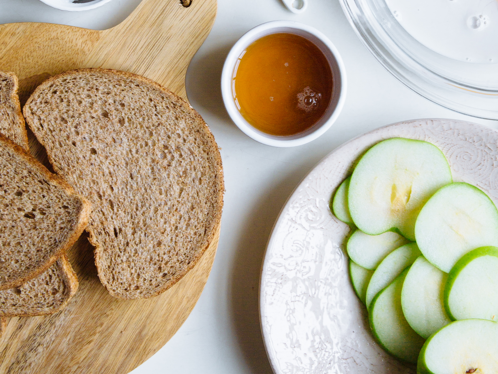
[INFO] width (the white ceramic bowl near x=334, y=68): 88 millimetres.
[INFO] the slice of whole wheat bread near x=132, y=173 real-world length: 160 millimetres.
